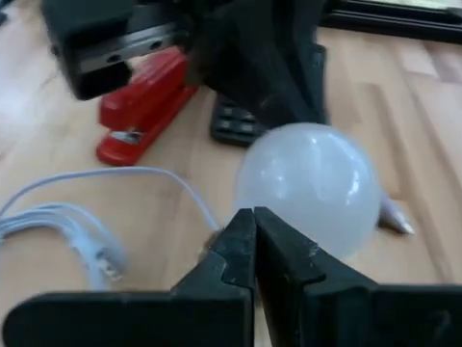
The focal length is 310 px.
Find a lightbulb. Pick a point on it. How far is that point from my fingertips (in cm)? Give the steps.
Where the fingertips would meet: at (254, 227), depth ~ 10.9 cm
Lightbulb: at (306, 174), depth ~ 12.2 cm
Ahead = object depth - fingertip depth = 12.2 - 10.9 = 1.3 cm
Right of the fingertips ~ 2.2 cm
Down from the fingertips ~ -1.8 cm
Total distance = sqrt(ahead**2 + right**2 + down**2) = sqrt(1.3**2 + 2.2**2 + (-1.8)**2) = 3.1 cm
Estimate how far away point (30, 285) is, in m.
0.220
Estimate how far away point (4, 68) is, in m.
0.369
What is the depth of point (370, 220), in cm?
12.4
